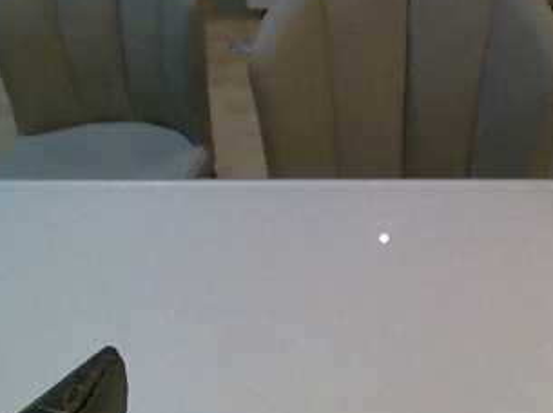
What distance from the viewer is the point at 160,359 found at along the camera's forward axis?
611 millimetres

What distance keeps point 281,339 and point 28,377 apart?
206mm

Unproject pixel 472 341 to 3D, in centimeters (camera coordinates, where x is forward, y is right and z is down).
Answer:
(59.6, 16.6, 11.5)

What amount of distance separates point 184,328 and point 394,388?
19.5 cm

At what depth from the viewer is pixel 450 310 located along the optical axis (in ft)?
2.076

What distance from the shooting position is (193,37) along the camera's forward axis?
1253mm

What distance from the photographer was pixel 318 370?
1.911 ft

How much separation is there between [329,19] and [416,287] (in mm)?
484

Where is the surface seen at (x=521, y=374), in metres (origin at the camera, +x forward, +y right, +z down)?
(0.558, 0.196, 0.135)

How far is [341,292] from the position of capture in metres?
0.667

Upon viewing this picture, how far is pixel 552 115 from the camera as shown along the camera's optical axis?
35.05 inches

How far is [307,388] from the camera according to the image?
0.565m

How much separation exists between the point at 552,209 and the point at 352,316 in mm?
282

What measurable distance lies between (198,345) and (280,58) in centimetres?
48.7

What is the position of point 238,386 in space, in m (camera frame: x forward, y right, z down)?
(0.574, -0.029, 0.142)

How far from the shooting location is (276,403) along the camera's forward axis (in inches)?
21.83

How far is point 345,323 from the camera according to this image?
63.1 centimetres
